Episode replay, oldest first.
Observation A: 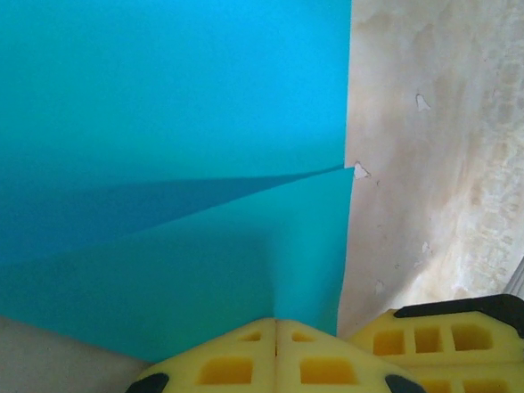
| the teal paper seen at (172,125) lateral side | left |
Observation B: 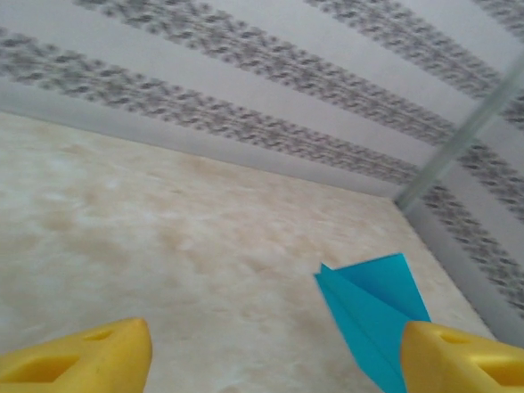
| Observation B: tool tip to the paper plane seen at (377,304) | 0.180 m |
